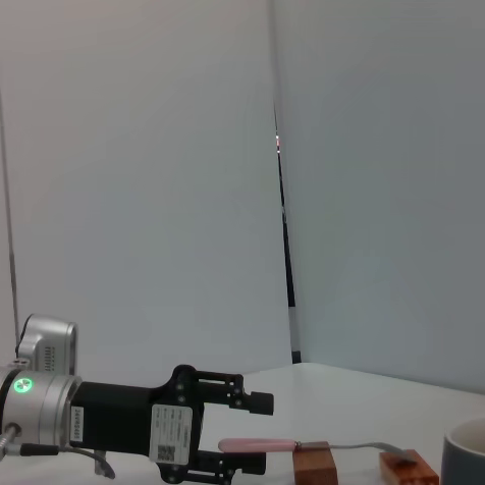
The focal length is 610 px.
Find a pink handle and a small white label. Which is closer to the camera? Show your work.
Pink handle: at (274, 446), depth ~ 47.4 cm
Small white label: at (170, 419), depth ~ 41.8 cm
Comparison: 41.8 < 47.4
Answer: small white label
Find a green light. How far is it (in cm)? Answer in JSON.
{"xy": [22, 385], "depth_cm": 42.5}
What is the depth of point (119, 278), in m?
0.85
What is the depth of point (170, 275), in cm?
88.7
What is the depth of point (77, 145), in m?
0.83
